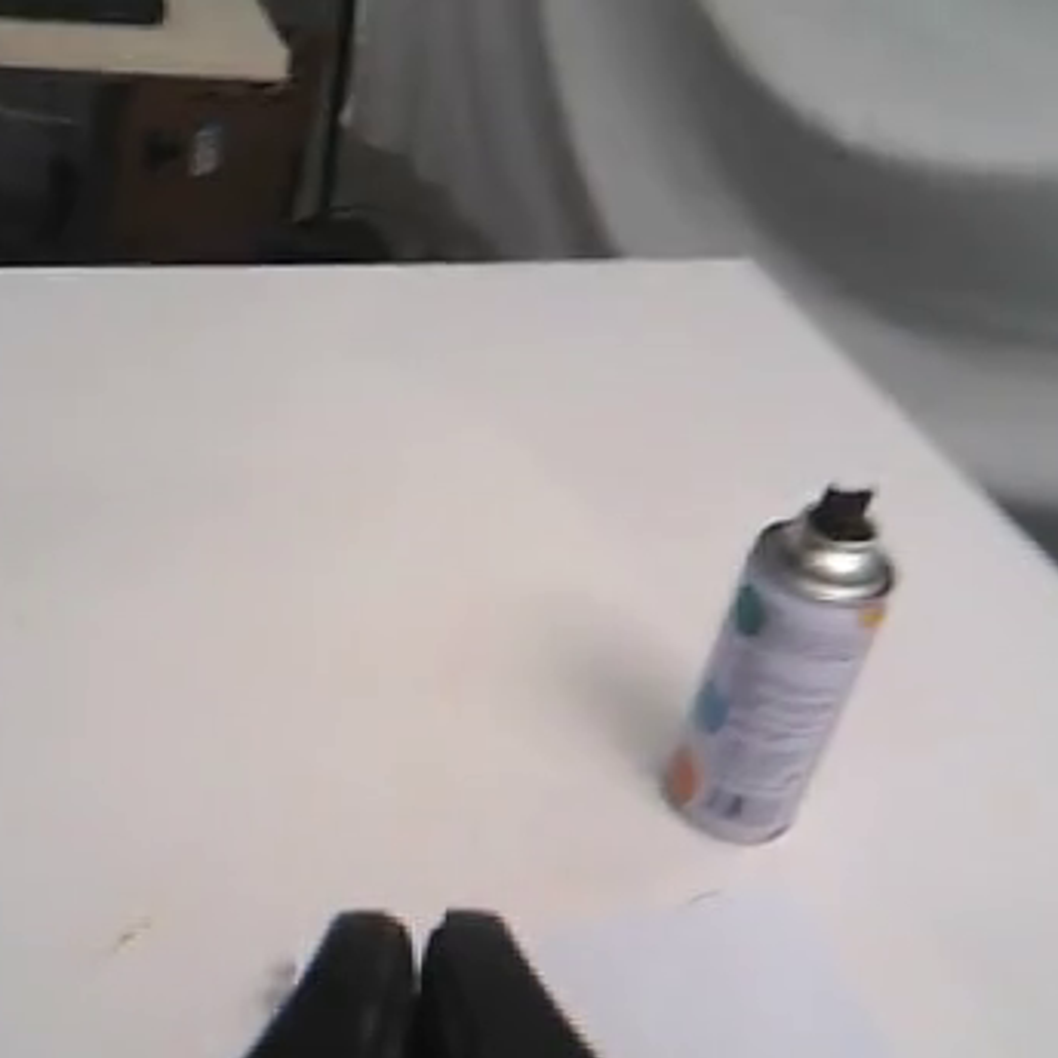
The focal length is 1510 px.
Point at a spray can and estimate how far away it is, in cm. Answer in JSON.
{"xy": [816, 582], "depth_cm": 57.6}
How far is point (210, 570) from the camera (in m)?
0.751
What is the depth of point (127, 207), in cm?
245.8
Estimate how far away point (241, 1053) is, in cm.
53.6
